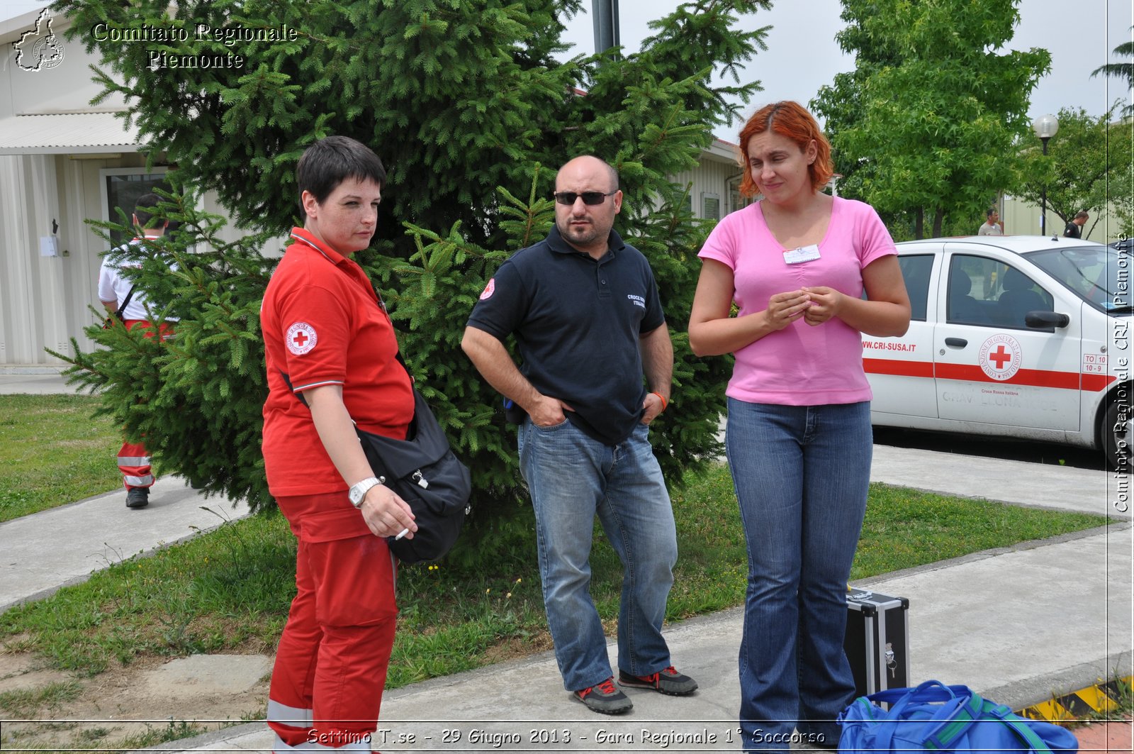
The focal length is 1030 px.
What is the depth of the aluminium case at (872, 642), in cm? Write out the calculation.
Opposite edges: (868, 590), (868, 695)
True span ≈ 36.5 cm
Apparent span = 695 - 590 = 105 px
Depth = focal length · true span / apparent span = 1030 · 36.5 / 105 = 358.0 cm
